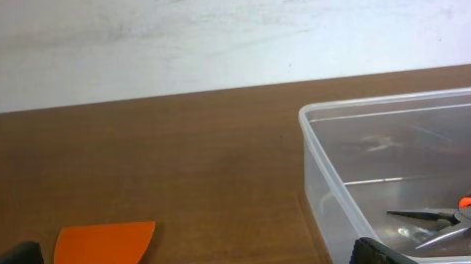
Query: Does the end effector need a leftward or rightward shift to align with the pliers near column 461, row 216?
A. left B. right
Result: B
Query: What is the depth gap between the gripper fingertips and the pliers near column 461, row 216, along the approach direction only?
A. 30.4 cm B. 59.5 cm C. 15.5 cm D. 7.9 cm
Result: C
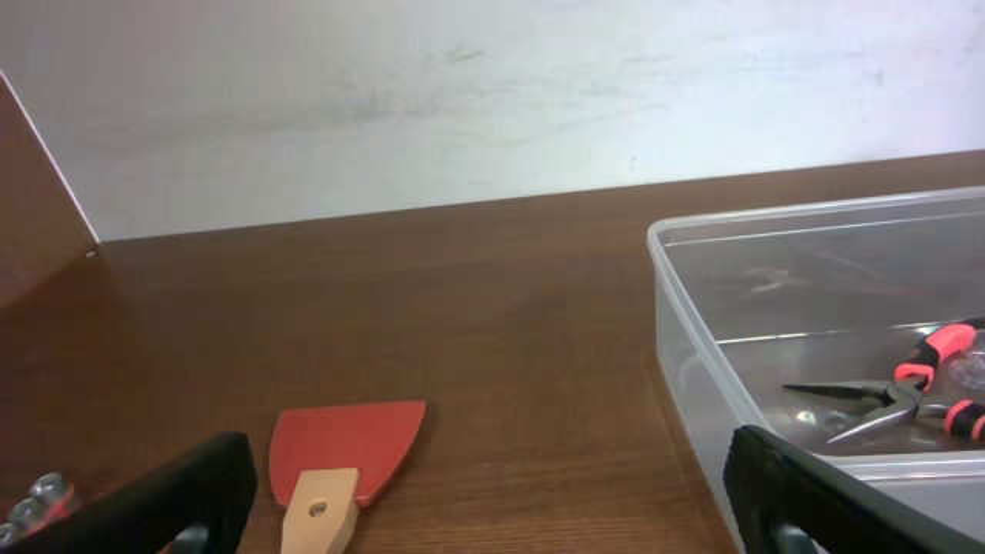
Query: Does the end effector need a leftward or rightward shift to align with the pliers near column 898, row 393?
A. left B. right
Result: B
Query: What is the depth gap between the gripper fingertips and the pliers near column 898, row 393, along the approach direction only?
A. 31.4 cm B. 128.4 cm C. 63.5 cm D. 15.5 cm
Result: D
